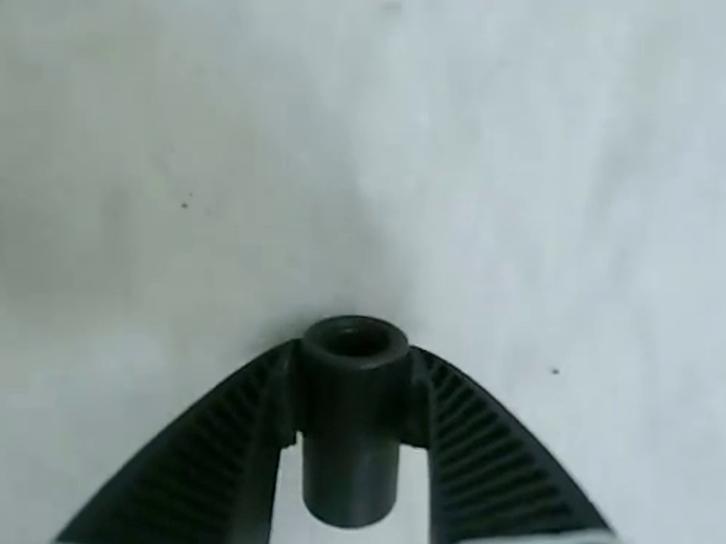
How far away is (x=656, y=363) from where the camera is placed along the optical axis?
155 mm

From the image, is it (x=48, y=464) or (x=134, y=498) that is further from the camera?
(x=48, y=464)

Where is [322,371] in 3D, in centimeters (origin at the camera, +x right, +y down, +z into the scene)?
(-0.7, 1.8, 12.2)

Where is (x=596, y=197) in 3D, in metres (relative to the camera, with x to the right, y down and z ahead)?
(0.050, -0.016, 0.139)

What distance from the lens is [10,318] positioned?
148 mm

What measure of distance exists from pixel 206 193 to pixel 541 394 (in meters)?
0.091

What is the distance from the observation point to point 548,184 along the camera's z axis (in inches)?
5.43

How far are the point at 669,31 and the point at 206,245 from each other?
10.3cm

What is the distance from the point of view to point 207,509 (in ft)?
0.294

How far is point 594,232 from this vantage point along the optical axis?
0.142 m

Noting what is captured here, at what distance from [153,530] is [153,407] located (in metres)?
0.074

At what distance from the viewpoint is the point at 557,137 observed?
0.134 meters

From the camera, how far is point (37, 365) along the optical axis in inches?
6.00

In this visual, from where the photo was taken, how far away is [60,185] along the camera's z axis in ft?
0.446

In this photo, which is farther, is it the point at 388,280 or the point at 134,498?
the point at 388,280

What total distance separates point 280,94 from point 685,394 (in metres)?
0.117

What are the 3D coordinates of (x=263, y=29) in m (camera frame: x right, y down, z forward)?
(-0.019, -0.046, 0.125)

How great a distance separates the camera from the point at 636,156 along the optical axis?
0.446 ft

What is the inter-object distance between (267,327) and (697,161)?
0.099 metres

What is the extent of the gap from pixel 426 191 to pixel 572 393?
0.062 metres

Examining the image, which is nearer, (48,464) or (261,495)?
(261,495)
